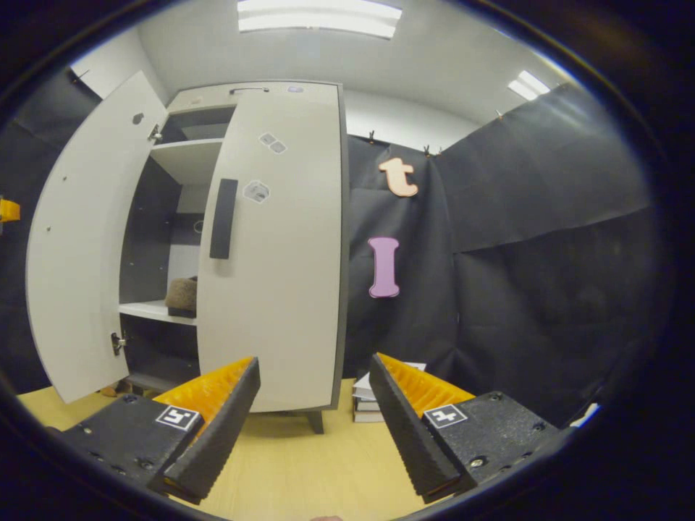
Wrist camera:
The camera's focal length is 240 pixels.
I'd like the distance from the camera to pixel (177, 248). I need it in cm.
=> approximately 60.7 cm
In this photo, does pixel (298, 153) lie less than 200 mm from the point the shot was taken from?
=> no
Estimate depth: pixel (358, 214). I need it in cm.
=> approximately 108.1 cm
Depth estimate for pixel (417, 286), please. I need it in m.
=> approximately 1.111 m
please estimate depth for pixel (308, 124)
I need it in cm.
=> approximately 47.1 cm
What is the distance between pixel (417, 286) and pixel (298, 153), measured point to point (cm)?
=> approximately 89.9 cm
